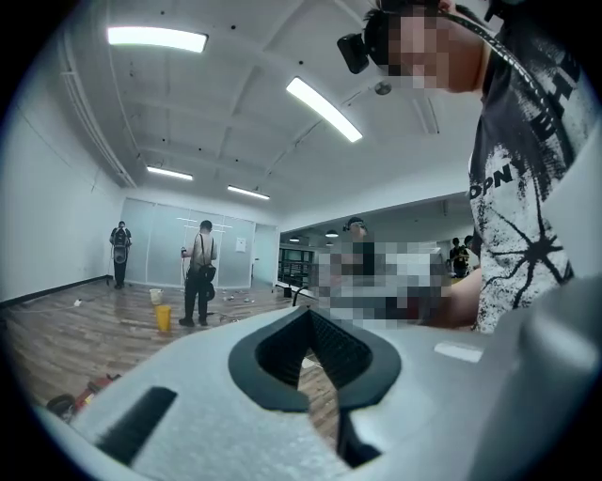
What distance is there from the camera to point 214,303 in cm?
275.7

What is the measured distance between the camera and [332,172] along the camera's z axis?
387.1cm

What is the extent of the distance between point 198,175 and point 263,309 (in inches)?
195.25

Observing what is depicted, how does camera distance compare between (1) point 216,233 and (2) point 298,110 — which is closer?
(2) point 298,110

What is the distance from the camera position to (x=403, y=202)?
2330 millimetres

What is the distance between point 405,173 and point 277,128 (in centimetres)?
295.5

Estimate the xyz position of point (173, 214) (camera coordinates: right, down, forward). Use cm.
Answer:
(-429.5, -80.7, 364.3)

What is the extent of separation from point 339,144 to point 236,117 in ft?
8.052

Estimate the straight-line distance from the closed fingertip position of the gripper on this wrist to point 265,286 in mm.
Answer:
5524

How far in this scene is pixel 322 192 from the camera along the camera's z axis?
4.212 m

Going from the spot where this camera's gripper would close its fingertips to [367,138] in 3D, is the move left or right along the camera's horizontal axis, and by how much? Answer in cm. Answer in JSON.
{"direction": "right", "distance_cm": 139.7}

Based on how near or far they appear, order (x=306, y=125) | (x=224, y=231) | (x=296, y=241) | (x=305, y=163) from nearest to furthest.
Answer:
1. (x=306, y=125)
2. (x=305, y=163)
3. (x=224, y=231)
4. (x=296, y=241)

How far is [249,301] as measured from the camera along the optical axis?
3.318m

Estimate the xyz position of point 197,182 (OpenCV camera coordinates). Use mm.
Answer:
(-3854, -2029, 4177)

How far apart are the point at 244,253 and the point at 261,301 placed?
2.077 meters

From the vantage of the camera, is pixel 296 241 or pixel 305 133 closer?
pixel 305 133

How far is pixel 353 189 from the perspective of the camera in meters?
3.331

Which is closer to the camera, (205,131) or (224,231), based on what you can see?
(205,131)

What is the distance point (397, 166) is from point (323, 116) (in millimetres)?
1911

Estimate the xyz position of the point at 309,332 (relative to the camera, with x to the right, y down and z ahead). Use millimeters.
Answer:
(4, 74, 101)

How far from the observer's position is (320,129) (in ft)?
8.852

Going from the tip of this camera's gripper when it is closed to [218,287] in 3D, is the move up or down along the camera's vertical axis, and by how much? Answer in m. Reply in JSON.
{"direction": "down", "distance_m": 1.525}

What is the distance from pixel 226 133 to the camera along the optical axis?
2.778 meters

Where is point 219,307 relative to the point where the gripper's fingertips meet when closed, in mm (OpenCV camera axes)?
(-1815, 1405, 2475)

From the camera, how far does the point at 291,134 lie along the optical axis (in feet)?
9.663

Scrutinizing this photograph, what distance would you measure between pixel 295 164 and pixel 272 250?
3.290 meters

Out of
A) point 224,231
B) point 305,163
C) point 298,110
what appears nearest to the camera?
point 298,110
